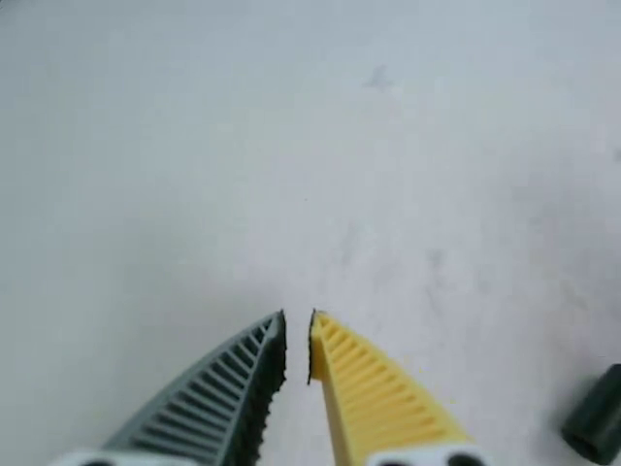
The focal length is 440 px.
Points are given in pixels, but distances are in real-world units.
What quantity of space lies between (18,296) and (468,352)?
0.218 metres

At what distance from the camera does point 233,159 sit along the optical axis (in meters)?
0.258

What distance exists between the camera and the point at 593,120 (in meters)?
0.245

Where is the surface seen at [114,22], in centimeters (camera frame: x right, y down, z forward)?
(-15.8, -16.8, 35.1)

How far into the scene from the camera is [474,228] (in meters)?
0.216

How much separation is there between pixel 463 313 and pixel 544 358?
0.036 m

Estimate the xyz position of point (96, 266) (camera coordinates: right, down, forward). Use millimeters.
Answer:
(-112, 17, 227)

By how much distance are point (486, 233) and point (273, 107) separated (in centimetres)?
15.1

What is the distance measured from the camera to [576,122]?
246 mm

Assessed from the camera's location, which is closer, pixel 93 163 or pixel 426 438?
pixel 426 438

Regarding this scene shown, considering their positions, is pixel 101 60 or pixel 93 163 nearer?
pixel 93 163

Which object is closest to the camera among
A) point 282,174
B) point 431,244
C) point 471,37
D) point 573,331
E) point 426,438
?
point 426,438

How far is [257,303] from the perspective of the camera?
0.207m

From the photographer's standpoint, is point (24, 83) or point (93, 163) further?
point (24, 83)

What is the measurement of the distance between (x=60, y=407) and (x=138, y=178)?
12.8 centimetres

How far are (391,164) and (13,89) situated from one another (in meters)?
0.278

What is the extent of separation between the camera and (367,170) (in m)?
0.244

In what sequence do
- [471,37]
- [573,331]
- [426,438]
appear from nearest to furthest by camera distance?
1. [426,438]
2. [573,331]
3. [471,37]

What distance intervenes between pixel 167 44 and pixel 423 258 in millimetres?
252

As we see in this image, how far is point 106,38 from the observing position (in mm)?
340

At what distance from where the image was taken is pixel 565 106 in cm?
25.3

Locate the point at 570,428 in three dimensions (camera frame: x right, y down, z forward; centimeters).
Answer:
(9.5, 7.2, 16.1)

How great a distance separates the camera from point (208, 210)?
0.787 feet
